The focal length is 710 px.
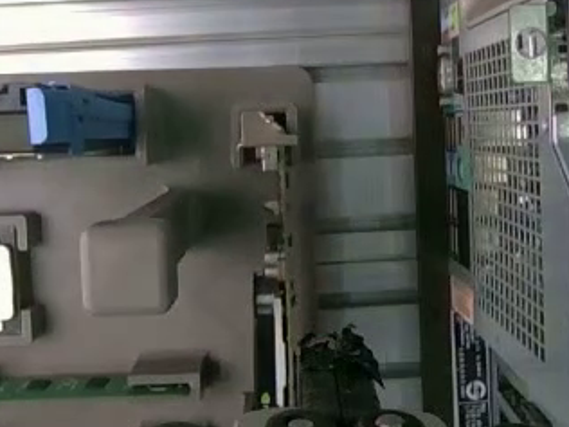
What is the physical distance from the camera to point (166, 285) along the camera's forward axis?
0.23 meters

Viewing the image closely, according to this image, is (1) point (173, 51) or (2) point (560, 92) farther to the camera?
(1) point (173, 51)

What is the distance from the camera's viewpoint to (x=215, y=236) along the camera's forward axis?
1.213ft

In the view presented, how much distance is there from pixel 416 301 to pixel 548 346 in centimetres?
14.7

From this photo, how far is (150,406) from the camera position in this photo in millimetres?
378

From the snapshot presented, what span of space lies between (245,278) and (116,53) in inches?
5.30

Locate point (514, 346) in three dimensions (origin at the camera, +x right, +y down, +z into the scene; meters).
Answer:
(0.086, 0.050, 0.268)

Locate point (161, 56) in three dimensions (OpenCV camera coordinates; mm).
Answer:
(-64, -81, 364)

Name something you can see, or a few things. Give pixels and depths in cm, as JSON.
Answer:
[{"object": "gpu", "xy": [270, 308], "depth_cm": 29.8}]

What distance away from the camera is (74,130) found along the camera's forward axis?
22.6cm

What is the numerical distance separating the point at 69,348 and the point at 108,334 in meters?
0.02

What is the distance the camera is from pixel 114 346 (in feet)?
1.23

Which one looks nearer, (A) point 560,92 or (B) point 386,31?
(A) point 560,92

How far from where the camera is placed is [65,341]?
0.38 metres

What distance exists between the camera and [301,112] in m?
0.36

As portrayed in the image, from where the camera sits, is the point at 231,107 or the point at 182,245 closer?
the point at 182,245

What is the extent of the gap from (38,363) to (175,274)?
0.572 ft

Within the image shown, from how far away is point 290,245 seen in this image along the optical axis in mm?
295
